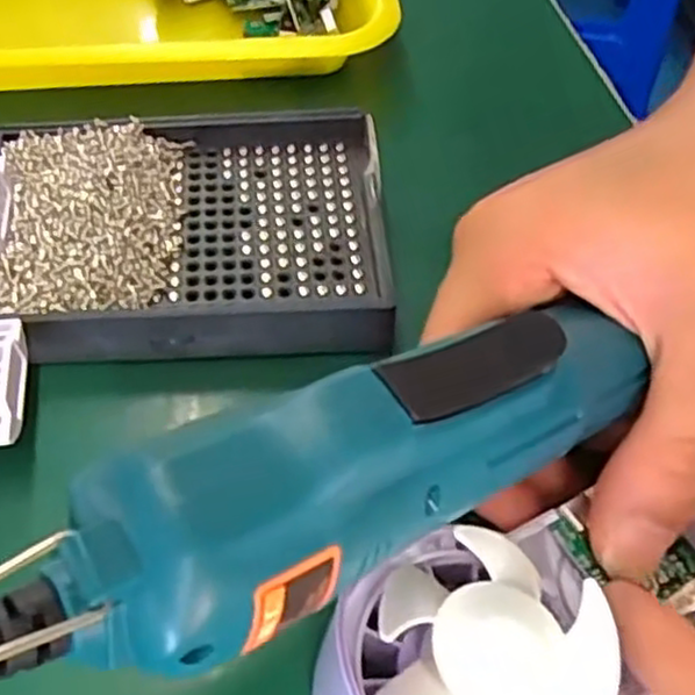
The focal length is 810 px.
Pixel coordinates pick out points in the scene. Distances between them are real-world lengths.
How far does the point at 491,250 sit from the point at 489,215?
10mm

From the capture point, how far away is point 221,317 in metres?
0.240

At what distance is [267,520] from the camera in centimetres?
12.5

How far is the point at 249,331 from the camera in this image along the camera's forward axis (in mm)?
248

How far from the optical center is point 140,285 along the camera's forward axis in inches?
9.92

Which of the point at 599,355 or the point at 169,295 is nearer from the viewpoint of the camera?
the point at 599,355

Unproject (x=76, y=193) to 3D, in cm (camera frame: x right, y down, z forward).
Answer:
(-9.2, -5.2, 26.0)

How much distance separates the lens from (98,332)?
241 millimetres

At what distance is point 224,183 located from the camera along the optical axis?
0.283 metres

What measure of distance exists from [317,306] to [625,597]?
0.108 m

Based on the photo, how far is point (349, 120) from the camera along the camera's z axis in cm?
29.3

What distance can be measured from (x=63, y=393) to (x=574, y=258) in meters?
0.155

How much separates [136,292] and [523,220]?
0.393 feet

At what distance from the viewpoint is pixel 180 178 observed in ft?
0.924

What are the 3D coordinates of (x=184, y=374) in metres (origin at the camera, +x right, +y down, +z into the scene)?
(-0.053, 0.008, 0.255)

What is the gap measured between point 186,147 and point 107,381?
0.308 feet

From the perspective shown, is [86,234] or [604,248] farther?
[86,234]

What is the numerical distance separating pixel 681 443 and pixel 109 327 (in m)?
0.154

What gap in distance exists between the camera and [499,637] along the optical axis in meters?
0.170

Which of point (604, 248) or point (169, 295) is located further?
point (169, 295)

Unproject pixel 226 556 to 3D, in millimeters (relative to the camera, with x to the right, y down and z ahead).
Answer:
(-19, 30, 122)
